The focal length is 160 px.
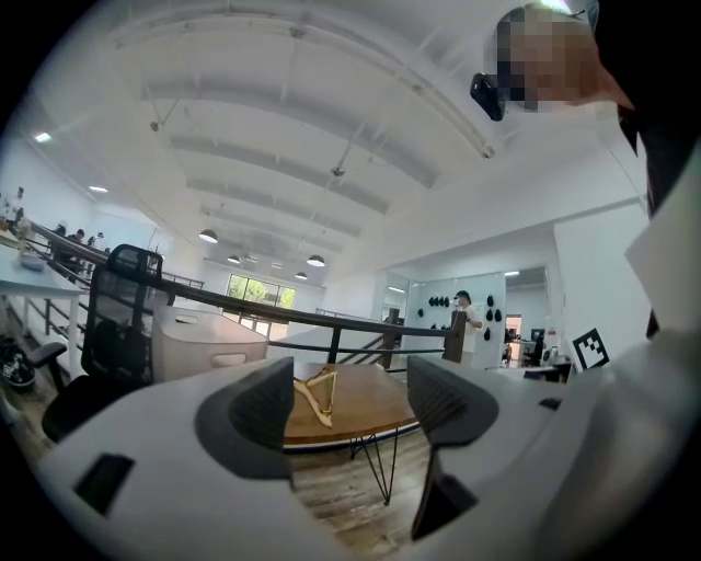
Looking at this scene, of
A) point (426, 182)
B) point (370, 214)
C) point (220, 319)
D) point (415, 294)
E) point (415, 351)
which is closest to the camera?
point (220, 319)

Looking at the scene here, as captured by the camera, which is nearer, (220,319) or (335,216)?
(220,319)

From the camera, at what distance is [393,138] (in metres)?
2.069

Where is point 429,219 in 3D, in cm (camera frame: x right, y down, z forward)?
(138.8, -104.1, 268.6)

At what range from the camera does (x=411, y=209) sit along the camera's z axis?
3.230m

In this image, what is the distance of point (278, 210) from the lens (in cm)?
429.4

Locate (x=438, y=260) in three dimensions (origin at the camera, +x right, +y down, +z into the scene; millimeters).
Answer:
(1599, -331, 2827)

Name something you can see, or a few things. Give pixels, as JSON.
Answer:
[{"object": "hangers", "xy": [319, 392]}]

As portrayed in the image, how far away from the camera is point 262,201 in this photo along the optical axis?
160.83 inches

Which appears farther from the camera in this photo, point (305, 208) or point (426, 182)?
point (305, 208)

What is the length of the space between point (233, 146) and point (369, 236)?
3.989 meters

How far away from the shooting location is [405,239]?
125.76 inches

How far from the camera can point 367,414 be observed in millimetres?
459

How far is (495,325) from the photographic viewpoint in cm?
279.8

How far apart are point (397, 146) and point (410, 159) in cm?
34.6

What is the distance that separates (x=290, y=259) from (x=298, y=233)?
4.996 ft

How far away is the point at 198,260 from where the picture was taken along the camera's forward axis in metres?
5.384

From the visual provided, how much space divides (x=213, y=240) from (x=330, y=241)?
376.6cm
